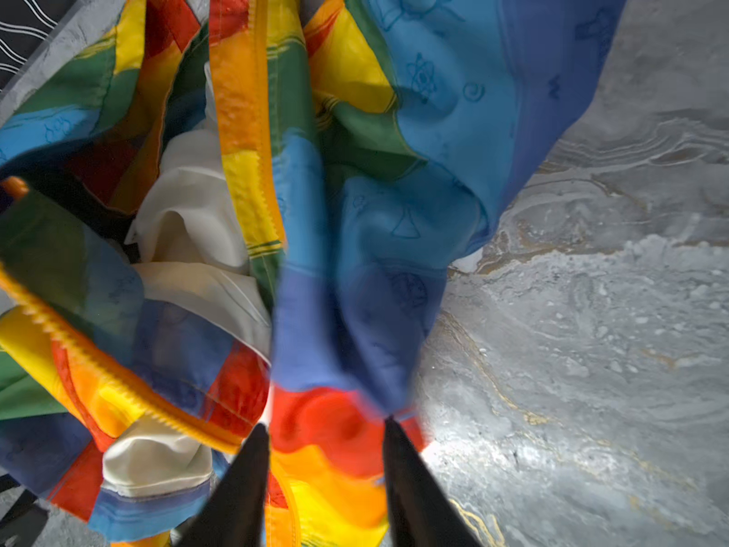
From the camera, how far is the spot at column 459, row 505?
~7.9 inches
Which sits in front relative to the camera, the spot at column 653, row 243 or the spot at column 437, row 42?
the spot at column 437, row 42
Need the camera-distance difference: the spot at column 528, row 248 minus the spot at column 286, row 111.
~1.5 inches
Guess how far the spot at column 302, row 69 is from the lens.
~5.6 inches
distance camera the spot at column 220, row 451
~6.1 inches
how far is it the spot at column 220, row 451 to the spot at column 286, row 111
~6.5 inches
